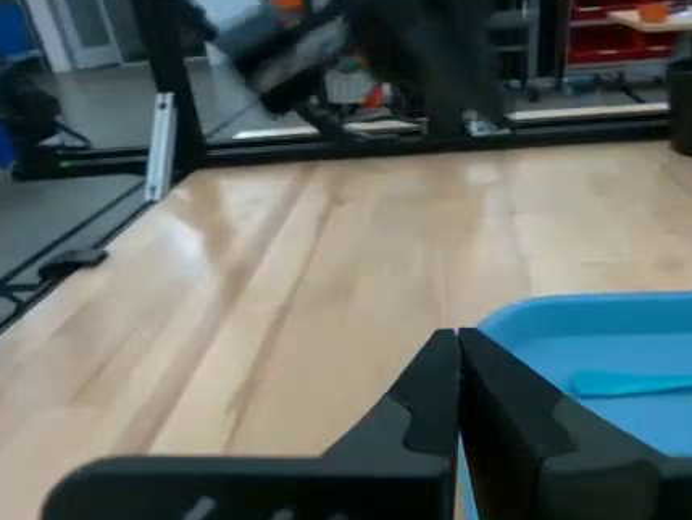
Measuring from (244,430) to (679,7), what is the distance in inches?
118.40

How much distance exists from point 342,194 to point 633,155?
360mm

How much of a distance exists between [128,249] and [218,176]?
21.1 cm

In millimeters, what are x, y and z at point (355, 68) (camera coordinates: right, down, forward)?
(6, -98, 267)

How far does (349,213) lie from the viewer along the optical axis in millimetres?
565

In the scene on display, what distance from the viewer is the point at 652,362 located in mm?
298

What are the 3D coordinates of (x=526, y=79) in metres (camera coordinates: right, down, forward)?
(1.503, -1.497, 4.169)

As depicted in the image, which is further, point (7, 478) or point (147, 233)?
point (147, 233)

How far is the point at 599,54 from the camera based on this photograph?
4094mm

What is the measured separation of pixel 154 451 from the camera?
305 mm

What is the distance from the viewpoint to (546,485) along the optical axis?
0.05m

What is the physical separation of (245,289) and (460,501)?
269 mm

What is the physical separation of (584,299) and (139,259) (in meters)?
0.42

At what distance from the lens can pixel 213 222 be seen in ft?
1.97

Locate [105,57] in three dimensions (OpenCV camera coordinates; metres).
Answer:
(-2.275, -1.934, 5.193)

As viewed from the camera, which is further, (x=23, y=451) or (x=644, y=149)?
(x=644, y=149)

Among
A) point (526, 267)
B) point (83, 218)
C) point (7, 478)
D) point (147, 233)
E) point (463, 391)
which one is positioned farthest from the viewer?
point (83, 218)

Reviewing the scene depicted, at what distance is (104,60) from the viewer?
5205mm

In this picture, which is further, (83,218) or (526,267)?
(83,218)

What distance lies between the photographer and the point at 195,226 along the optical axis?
59.3cm

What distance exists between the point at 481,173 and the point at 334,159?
219mm

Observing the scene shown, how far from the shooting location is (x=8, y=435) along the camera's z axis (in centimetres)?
33.8

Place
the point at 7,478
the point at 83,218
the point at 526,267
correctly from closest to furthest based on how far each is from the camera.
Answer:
the point at 7,478
the point at 526,267
the point at 83,218
